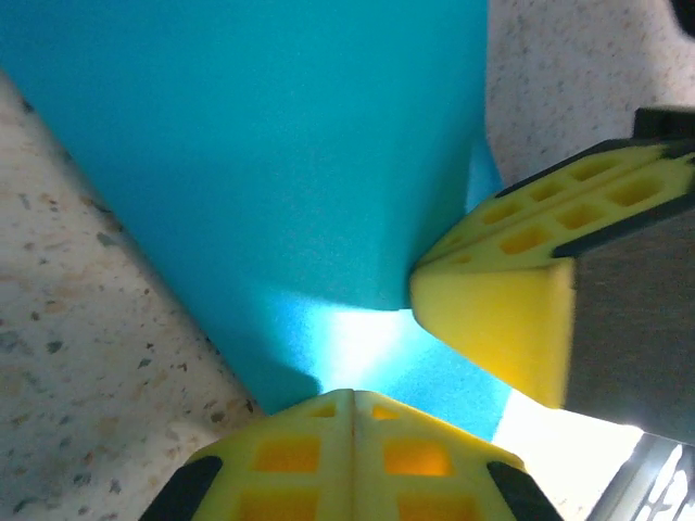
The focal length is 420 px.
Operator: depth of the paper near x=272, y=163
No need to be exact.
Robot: 9 cm or so.
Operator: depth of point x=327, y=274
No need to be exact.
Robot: 10 cm or so.
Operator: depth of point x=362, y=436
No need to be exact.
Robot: 7 cm or so.
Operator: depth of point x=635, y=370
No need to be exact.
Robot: 8 cm or so.
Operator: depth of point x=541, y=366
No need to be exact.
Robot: 9 cm or so.
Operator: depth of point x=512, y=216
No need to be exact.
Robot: 11 cm or so.
